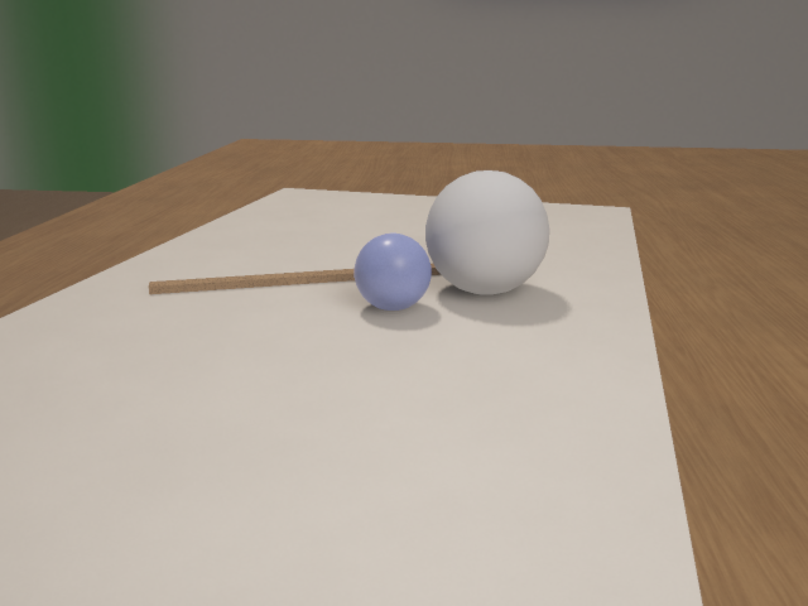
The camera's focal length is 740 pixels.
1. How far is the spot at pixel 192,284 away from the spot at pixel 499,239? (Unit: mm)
171
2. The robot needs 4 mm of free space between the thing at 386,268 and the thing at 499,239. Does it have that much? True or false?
True.
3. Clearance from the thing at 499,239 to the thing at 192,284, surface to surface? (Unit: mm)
14
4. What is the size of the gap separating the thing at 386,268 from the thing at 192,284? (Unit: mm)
34
